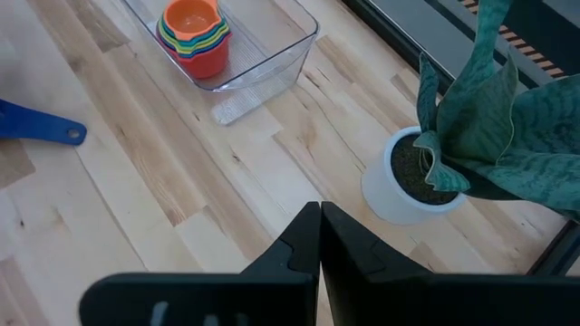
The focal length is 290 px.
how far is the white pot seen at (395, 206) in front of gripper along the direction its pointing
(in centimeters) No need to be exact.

~18 cm

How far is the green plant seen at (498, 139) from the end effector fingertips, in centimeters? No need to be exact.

~15 cm

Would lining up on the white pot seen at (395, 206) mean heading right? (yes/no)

yes

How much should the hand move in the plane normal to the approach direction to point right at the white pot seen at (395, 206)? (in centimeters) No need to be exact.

right by 10 cm and down by 10 cm

